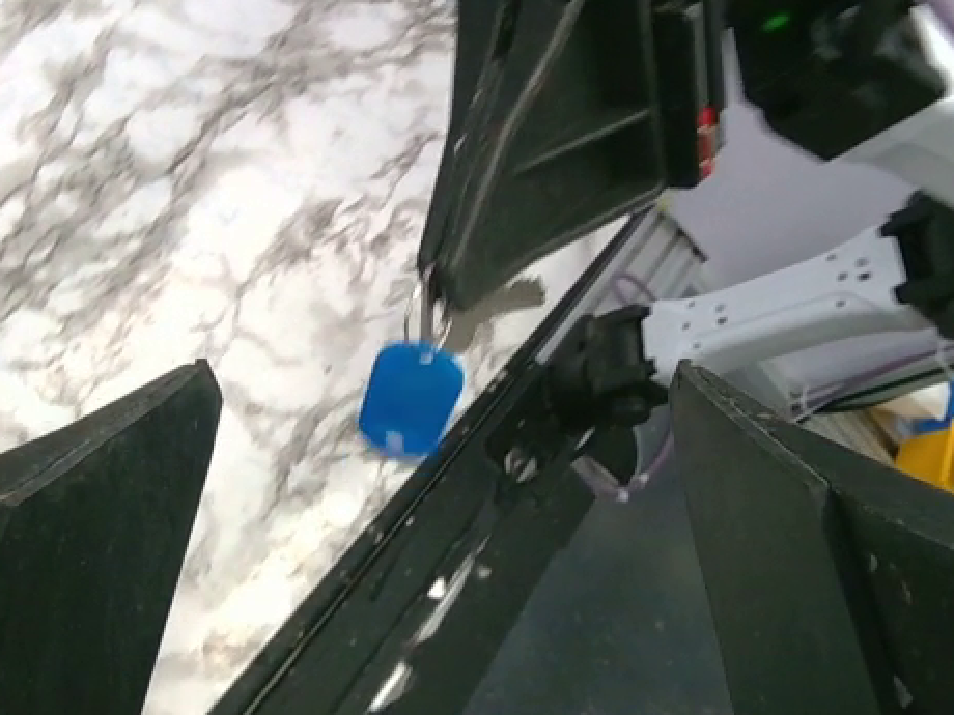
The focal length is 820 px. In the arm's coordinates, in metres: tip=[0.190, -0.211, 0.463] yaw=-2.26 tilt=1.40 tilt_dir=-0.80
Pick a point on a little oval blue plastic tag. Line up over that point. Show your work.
Little oval blue plastic tag: at (411, 401)
Going straight down, the gripper lands at: (56, 615)
Offset right in the picture ≈ 0.017 m
Offset up in the picture ≈ 0.013 m
Picture right, in the arm's axes = (cos(yaw), sin(yaw)) = (cos(-2.26), sin(-2.26)) = (-0.636, -0.772)
Picture up, in the arm's axes = (-sin(yaw), cos(yaw)) = (0.772, -0.636)
Move = offset right × picture right + offset up × picture up = 0.017 × (-0.636, -0.772) + 0.013 × (0.772, -0.636) = (-0.001, -0.021) m
New position = tip + move = (0.190, -0.211) + (-0.001, -0.021) = (0.189, -0.232) m
Length of the move = √((-0.001)² + (-0.021)²) = 0.021 m
Lined up before the move (within 0.02 m)? 0.021 ≥ 0.02, so no
